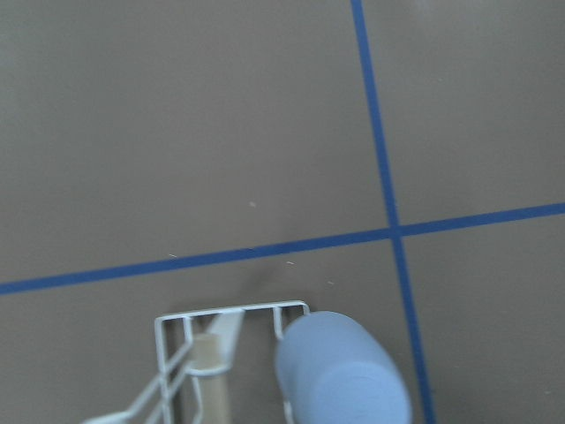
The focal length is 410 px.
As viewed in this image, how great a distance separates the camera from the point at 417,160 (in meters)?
0.379

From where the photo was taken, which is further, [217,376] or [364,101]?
[364,101]

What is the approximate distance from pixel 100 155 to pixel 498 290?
1.259 feet

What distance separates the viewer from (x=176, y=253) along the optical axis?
0.370 metres

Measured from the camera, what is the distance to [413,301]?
37.3 centimetres

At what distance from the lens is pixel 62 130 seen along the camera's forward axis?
374mm

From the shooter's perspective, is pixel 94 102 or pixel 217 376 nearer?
pixel 217 376

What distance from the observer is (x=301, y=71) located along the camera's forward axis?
38.1 centimetres

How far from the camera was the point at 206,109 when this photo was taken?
0.378m

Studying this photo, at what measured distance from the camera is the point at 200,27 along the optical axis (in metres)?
0.381

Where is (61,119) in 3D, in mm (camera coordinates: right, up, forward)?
(-202, 86, 374)

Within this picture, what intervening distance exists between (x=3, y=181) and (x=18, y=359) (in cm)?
16.0

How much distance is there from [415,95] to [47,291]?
0.380 meters

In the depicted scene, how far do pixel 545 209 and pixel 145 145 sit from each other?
0.374m

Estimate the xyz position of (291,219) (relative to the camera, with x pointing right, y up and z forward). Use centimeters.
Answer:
(0.8, -0.5, 37.4)

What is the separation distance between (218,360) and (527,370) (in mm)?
309

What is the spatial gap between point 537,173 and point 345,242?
7.51 inches

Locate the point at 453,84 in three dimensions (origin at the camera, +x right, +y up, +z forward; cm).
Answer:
(16.0, 12.1, 38.4)

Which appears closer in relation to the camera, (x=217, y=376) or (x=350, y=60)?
(x=217, y=376)

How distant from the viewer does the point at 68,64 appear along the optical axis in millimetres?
377

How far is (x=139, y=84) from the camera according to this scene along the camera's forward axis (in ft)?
1.238
